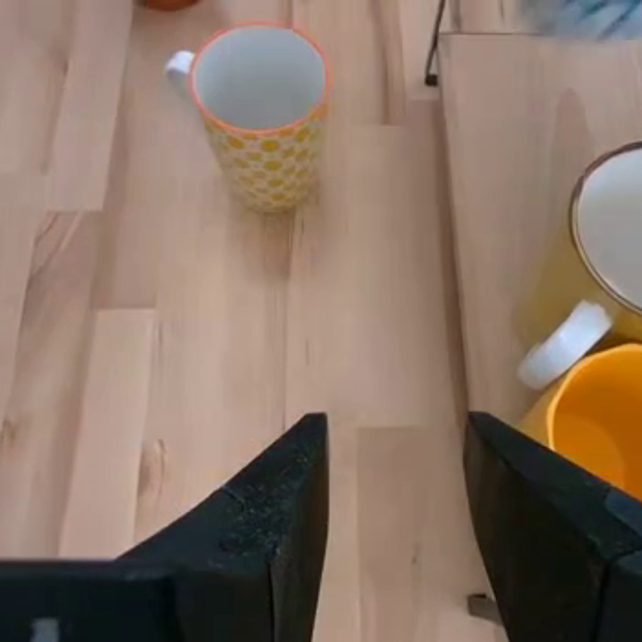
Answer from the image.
### On which side, left or right, of the fingers is the yellow-patterned mug seen at (x=256, y=92)? Tell me briefly.
Left.

### Teleop question: on the wrist feed, do I drive up or down to aim at the yellow-patterned mug seen at (x=256, y=92)? Answer in a sentence.
Shift up.

### how far ahead along the gripper direction is the yellow-patterned mug seen at (x=256, y=92)
A rough figure will do. Tell me briefly.
336 mm more.

